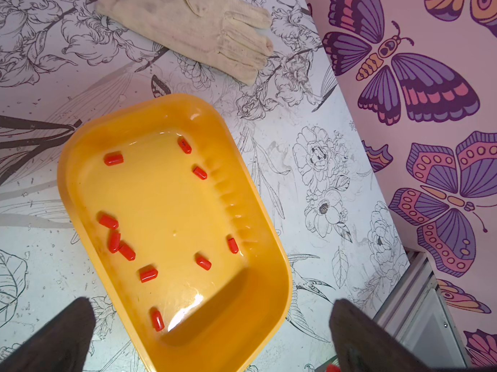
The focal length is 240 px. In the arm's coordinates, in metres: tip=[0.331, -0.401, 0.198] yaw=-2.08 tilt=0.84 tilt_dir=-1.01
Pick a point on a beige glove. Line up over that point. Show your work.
Beige glove: at (189, 18)
Going straight down, the gripper lands at: (130, 267)
Offset right in the image ≈ 0.053 m
Offset up in the image ≈ 0.305 m
Image right, in the arm's axes = (cos(yaw), sin(yaw)) = (cos(-2.08), sin(-2.08)) = (-0.487, -0.873)
Image up, in the arm's axes = (-sin(yaw), cos(yaw)) = (0.873, -0.487)
Move = offset right × image right + offset up × image up = 0.053 × (-0.487, -0.873) + 0.305 × (0.873, -0.487) = (0.240, -0.195) m
New position = tip + move = (0.331, -0.401) + (0.240, -0.195) = (0.571, -0.596) m
Length of the move = √(0.240² + (-0.195)²) = 0.309 m
Lined up before moving (within 0.02 m)? 0.309 ≥ 0.02, so no
